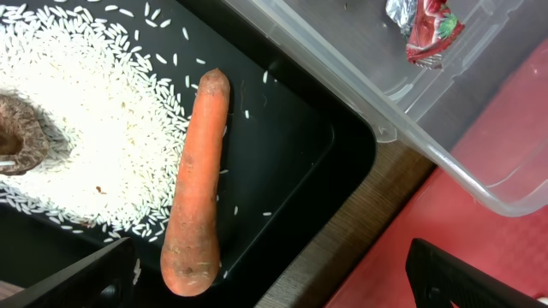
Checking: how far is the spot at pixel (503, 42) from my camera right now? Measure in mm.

About 193mm

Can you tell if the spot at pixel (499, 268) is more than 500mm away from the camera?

No

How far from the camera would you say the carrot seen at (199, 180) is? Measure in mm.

About 166mm

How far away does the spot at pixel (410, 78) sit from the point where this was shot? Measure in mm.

About 191mm

